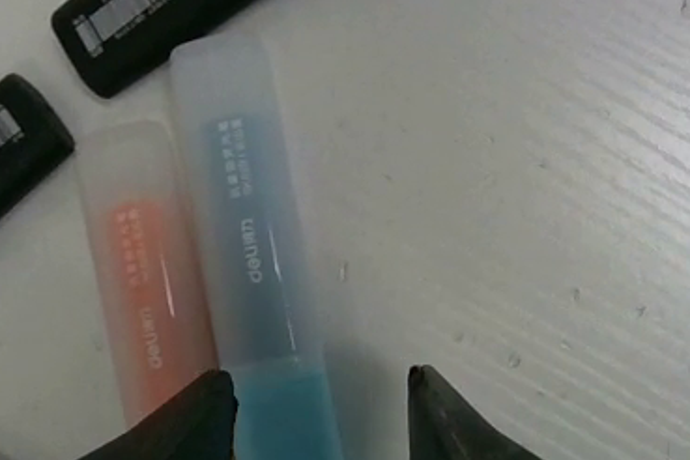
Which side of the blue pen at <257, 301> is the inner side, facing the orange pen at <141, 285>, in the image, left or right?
left
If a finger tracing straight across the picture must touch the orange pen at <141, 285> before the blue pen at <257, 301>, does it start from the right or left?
left
